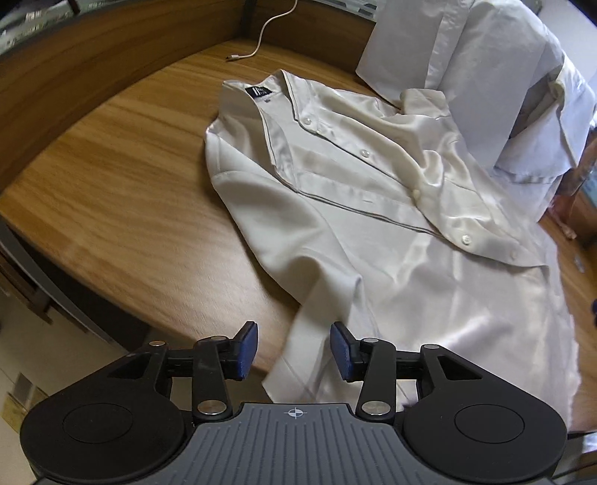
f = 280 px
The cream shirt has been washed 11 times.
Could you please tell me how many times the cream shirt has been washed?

The cream shirt has been washed 11 times.

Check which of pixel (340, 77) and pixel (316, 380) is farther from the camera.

pixel (340, 77)

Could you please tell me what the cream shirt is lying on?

The cream shirt is lying on a curved wooden desk.

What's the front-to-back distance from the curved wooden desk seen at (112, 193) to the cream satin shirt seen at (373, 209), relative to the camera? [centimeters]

around 6.9 cm

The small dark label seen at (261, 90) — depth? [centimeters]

around 33.7 cm

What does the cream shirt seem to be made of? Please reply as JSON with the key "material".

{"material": "shiny, satin-like fabric"}

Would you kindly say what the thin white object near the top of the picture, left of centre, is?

It is a white cable.

